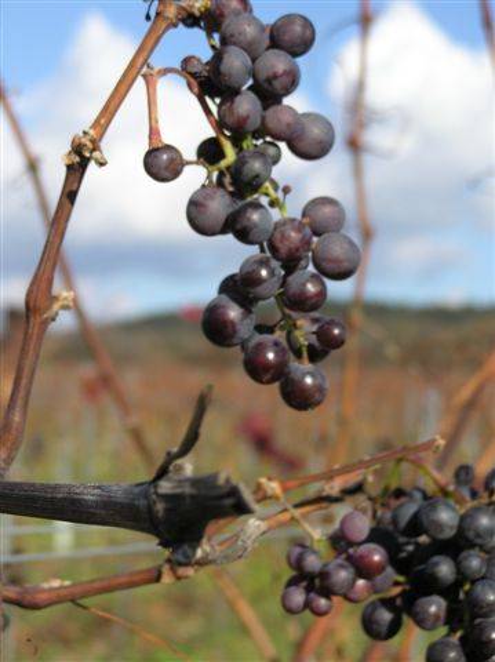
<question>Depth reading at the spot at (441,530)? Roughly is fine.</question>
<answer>46 cm</answer>
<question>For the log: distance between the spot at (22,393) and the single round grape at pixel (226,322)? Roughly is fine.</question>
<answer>6 cm</answer>
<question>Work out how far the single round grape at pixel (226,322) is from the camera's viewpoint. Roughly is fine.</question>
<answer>41 cm</answer>
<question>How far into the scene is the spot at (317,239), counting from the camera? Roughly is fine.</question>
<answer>42 cm</answer>
